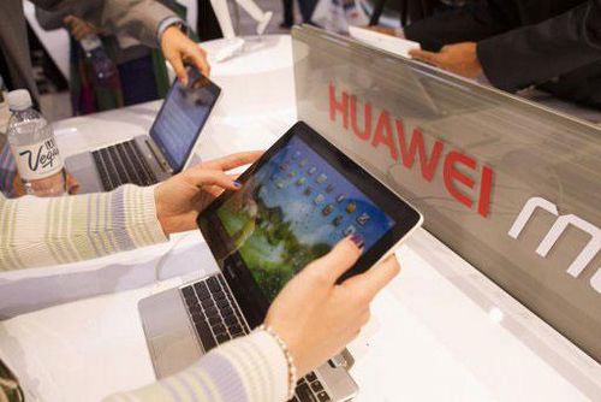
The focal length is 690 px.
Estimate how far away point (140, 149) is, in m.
1.24
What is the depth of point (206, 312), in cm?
82.8
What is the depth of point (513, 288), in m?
0.85
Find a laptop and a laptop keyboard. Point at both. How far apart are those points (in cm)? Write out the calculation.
Laptop: at (154, 145), depth ≈ 126.1 cm
Laptop keyboard: at (123, 166), depth ≈ 118.0 cm
Offset across the image ≈ 5.7 cm
Depth offset = 126.1 - 118.0 = 8.1 cm
Distance = √(offset across the image² + depth offset²) = √(5.7² + 8.1²) = 9.9 cm
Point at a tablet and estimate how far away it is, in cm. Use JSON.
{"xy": [299, 216], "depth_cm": 77.4}
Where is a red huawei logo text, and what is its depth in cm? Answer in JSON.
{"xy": [416, 149], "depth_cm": 94.4}
